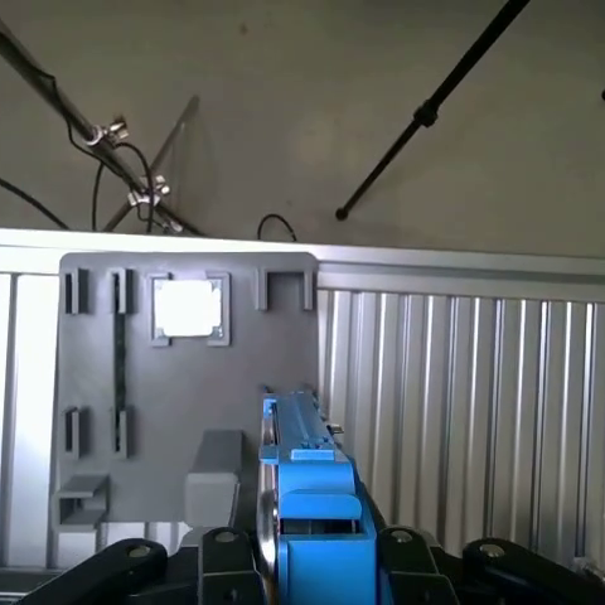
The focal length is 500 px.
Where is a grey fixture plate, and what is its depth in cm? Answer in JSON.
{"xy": [238, 392], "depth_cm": 40.0}
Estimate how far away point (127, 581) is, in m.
0.088
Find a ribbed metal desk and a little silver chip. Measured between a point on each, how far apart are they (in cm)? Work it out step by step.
Ribbed metal desk: pixel (492, 416), depth ≈ 41.3 cm
Little silver chip: pixel (188, 308), depth ≈ 38.7 cm
Difference in the image plane ≈ 26.6 cm
Depth difference = 41.3 - 38.7 = 2.6 cm
Distance = sqrt(difference in the image plane^2 + depth difference^2) = sqrt(26.6^2 + 2.6^2) = 26.7 cm
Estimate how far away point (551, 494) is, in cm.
41.2
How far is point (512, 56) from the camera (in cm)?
128.9
